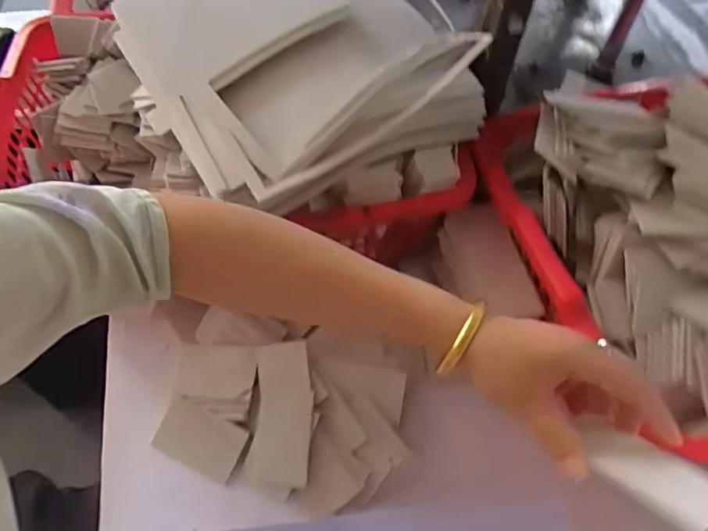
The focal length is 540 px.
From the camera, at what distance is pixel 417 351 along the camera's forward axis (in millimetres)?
566

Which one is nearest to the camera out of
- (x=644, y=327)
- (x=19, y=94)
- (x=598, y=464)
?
(x=598, y=464)

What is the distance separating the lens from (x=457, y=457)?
1.679 ft

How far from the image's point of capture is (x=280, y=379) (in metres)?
0.535

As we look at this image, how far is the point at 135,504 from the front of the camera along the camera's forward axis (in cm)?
52.1

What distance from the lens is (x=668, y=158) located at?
51.6 cm

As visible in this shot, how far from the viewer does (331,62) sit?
0.500 meters

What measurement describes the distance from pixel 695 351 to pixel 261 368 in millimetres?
396

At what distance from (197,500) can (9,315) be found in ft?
1.024

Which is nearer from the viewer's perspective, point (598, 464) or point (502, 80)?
point (598, 464)

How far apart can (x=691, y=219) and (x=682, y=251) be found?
1.42 inches

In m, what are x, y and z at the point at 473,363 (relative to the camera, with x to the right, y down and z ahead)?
(0.076, 0.062, 0.343)

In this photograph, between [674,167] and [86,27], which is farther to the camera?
[86,27]

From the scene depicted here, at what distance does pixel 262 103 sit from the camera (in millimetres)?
480

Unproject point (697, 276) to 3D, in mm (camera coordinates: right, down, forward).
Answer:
(316, 10, 497)

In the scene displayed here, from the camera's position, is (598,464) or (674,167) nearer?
(598,464)

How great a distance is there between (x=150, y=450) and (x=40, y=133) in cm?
36.4

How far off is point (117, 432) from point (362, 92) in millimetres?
412

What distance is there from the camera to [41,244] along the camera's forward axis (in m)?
0.294

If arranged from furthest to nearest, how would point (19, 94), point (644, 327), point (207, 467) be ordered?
point (19, 94) → point (207, 467) → point (644, 327)

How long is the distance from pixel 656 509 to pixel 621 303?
24.8cm

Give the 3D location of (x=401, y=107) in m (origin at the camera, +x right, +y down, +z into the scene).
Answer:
(0.042, -0.139, 0.475)

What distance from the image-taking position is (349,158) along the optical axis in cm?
48.4
